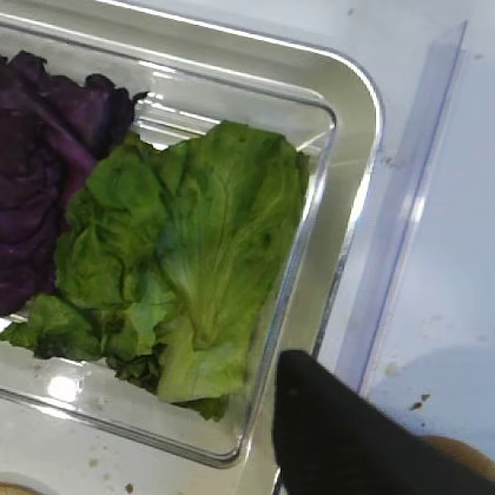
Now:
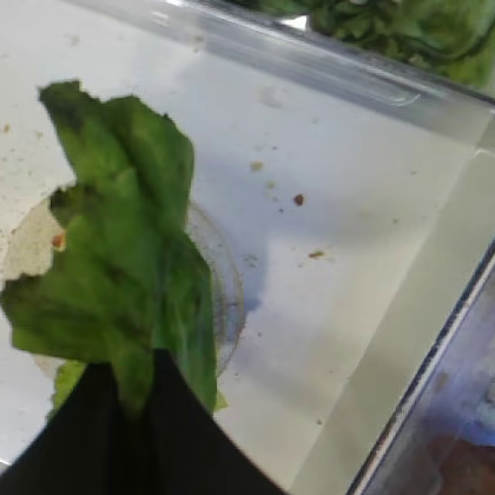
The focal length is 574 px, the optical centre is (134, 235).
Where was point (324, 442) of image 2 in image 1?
out of view
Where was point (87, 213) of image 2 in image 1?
moved
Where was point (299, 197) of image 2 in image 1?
[129, 486]
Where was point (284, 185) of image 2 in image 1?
[116, 477]
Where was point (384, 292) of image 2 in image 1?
out of view
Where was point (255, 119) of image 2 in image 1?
[85, 428]
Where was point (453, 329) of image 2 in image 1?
out of view
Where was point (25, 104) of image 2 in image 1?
out of view
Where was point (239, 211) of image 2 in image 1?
out of view
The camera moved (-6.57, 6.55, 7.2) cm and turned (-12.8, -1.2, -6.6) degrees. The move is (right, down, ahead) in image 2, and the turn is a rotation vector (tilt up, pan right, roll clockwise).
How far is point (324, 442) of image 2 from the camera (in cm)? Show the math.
Same point in image 1: out of view, so can't triangulate
Depth by eye ~ 22.6 cm
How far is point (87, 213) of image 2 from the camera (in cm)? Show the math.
Same point in image 1: it moved, so can't triangulate
Depth by eye ~ 9.8 cm
